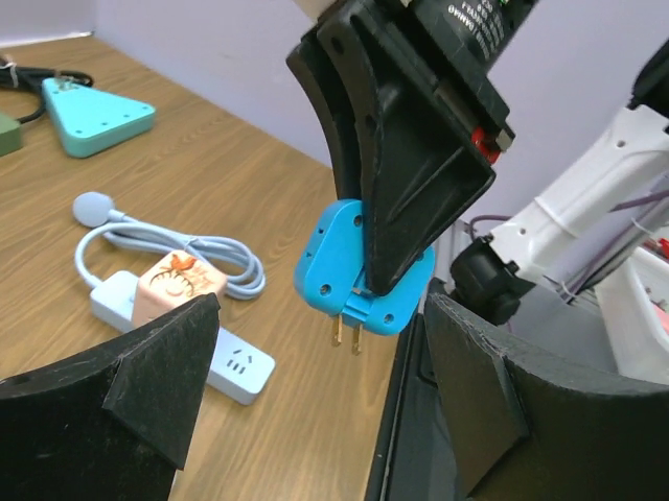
> How far is the block @ column 180, row 277 displaced sideways from the gripper fingers (mm)?
left 122 mm
> How close are the fingertips to the blue plug @ column 328, row 279, distance-wise (mm)?
38 mm
> Compute the distance along the gripper's forward axis from the finger tips to the block @ column 180, row 277. (Unit: mm)
115 mm
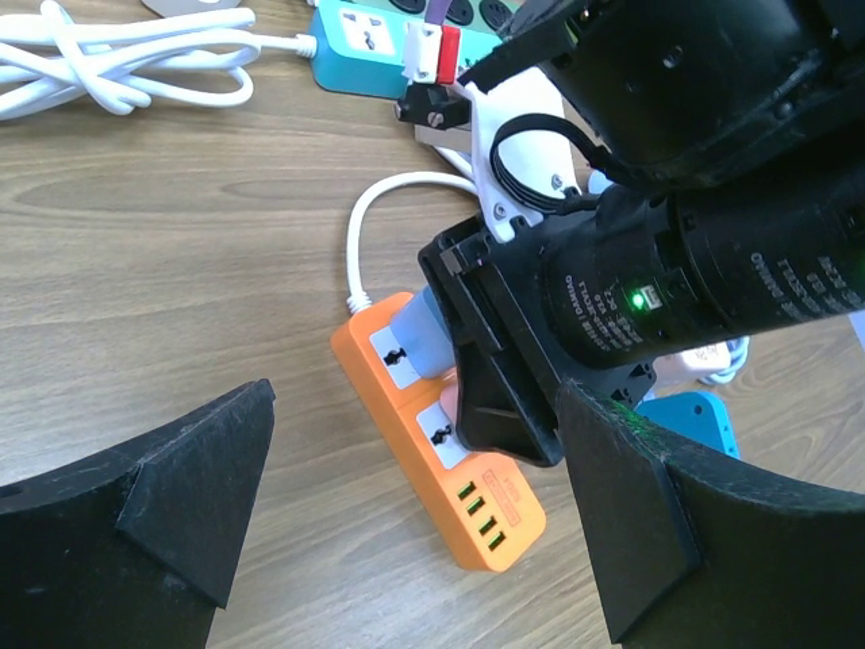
> How far is the teal power strip @ column 358, row 57 displaced sideways from the gripper fingers (mm)?
left 44 mm
> How close are the fingertips to the orange power strip @ column 479, row 499, distance-wise (mm)?
154 mm
> Compute the distance along the gripper's forward axis from the finger tips to the teal power strip @ column 358, row 57. (Unit: mm)
273 mm
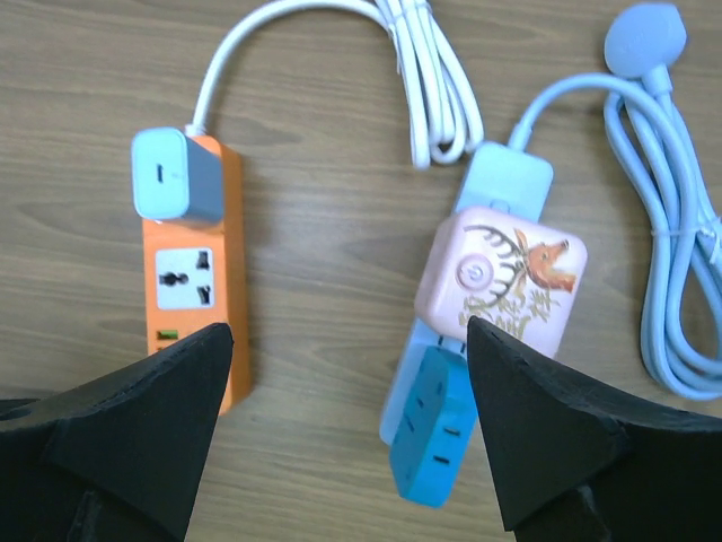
> How far is the orange power strip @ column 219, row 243 displaced sideways from the gripper fingers (mm)?
left 74 mm
> How close are the fingertips to the blue plug @ column 440, row 418, distance-wise (mm)?
64 mm
> Compute the distance along the gripper's forward axis from the finger tips to the orange power strip. (Unit: mm)
92 mm
